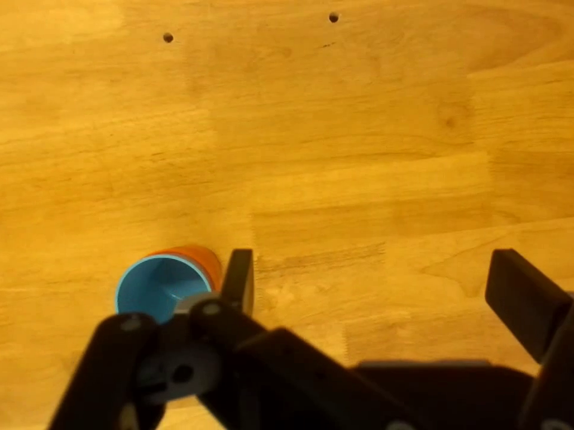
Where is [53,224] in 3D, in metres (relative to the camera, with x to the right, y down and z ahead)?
(-0.239, 0.010, 0.454)

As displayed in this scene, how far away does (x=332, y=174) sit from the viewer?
17.20 inches

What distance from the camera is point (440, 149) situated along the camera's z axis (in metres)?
0.430

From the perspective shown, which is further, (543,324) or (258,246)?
(258,246)

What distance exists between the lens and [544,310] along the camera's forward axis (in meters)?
0.126

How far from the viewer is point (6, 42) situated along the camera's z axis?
0.435 metres

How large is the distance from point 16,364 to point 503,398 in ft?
1.718

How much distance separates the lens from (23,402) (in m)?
0.477

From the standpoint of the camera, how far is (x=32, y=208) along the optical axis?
1.485 feet

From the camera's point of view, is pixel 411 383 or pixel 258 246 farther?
pixel 258 246

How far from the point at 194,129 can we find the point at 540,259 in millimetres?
371

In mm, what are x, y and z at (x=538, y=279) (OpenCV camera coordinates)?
(76, 20, 132)

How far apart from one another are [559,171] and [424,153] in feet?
0.438

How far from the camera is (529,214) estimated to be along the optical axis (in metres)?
0.434

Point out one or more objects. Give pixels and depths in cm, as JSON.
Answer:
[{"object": "blue cup", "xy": [159, 285], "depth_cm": 43.6}]

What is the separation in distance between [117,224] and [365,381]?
0.417m

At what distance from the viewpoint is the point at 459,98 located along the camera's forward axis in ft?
1.391

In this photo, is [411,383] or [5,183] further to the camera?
[5,183]
